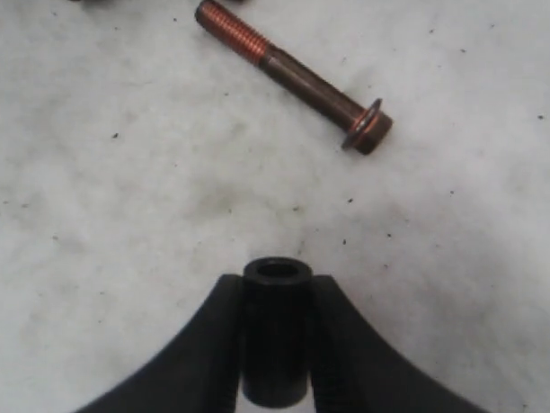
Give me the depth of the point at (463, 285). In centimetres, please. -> 16.7 centimetres
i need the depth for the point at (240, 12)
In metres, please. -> 0.154 metres
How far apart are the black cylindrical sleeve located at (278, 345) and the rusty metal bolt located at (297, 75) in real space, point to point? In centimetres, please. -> 8.8 centimetres
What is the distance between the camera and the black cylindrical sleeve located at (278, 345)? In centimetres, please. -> 10.8 centimetres
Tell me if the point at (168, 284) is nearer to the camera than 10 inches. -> Yep
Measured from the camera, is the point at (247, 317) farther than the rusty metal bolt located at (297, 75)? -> Nope
